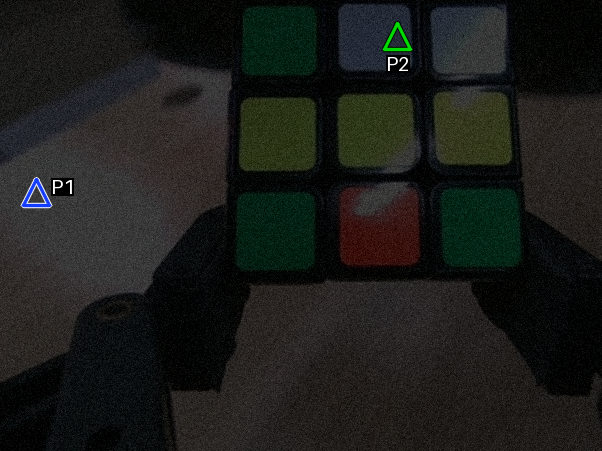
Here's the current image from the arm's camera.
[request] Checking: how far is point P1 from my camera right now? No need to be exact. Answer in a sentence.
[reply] The camera is 39 centimetres from point P1.
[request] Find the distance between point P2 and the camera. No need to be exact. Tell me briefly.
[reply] Maybe 8 centimetres.
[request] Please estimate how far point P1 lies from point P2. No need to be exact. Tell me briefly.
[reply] Close to 41 centimetres.
